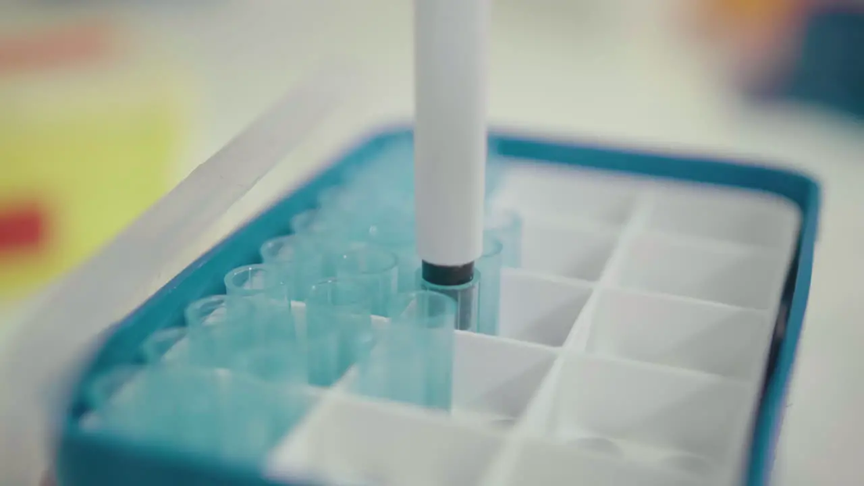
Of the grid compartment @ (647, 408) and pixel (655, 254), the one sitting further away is pixel (655, 254).
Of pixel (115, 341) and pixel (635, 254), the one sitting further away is pixel (635, 254).
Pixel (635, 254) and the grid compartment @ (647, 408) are 34 millimetres apart.
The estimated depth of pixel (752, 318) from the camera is 160 millimetres.
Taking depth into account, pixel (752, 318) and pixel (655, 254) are 23 millimetres apart.
